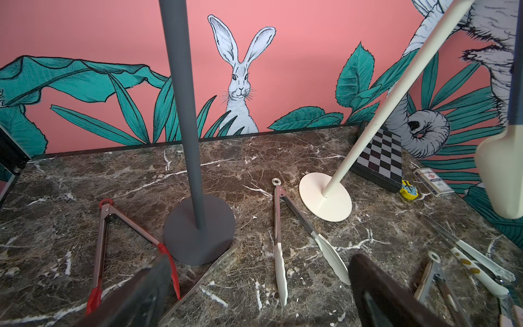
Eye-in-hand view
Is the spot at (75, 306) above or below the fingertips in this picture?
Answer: In the picture, the spot at (75, 306) is below the fingertips.
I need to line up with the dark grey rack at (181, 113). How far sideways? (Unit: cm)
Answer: Something like 7.7 cm to the left.
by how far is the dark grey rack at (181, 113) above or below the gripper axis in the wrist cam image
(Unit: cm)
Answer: You need 4.2 cm up.
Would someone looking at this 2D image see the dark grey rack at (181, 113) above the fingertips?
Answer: Yes.
